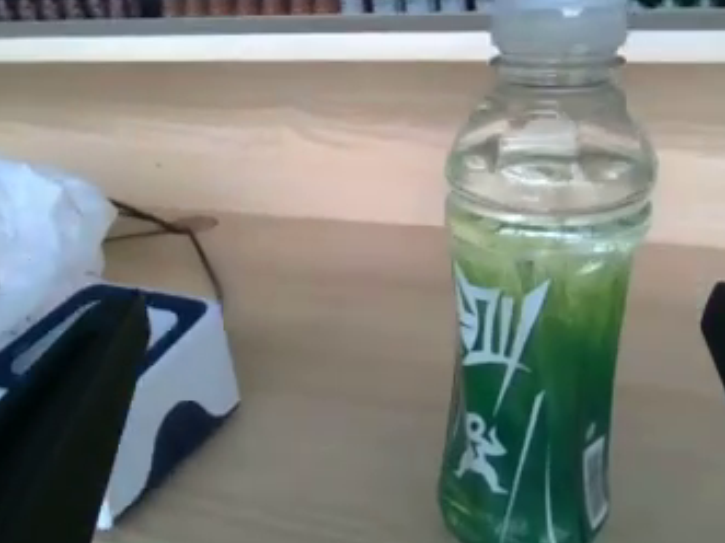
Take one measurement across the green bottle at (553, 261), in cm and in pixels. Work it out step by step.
Actual span ≈ 5.8 cm
Edge pixels: (452, 259), (634, 263)
Span in pixels = sqrt((634 - 452)^2 + (263 - 259)^2) = 182 px
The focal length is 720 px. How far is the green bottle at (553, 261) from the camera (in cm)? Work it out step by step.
Depth = focal length * actual span / span in pixels = 720 * 5.8 / 182 = 22.9 cm
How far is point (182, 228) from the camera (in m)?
0.66
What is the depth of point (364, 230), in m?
0.63
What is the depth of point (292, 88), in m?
0.62
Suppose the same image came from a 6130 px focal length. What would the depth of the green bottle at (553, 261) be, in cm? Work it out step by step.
Depth = focal length * actual span / span in pixels = 6130 * 5.8 / 182 = 195.4 cm
